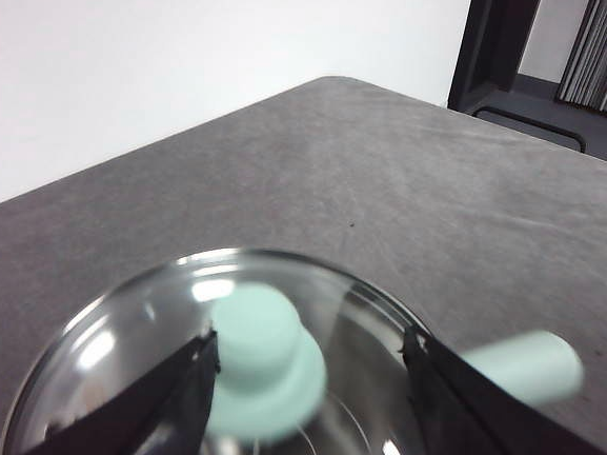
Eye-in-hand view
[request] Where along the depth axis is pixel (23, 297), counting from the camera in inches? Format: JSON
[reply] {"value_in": 15.6}
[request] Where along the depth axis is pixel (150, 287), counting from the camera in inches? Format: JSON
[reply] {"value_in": 8.6}
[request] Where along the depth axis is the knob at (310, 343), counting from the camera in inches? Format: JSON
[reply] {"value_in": 6.7}
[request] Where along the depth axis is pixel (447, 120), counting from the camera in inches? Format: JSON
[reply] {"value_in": 29.2}
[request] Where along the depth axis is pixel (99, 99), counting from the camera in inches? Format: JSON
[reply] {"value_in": 21.3}
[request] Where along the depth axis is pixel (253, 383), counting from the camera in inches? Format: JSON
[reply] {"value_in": 5.7}
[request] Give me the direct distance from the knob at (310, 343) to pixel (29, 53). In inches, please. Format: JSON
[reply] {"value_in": 17.6}
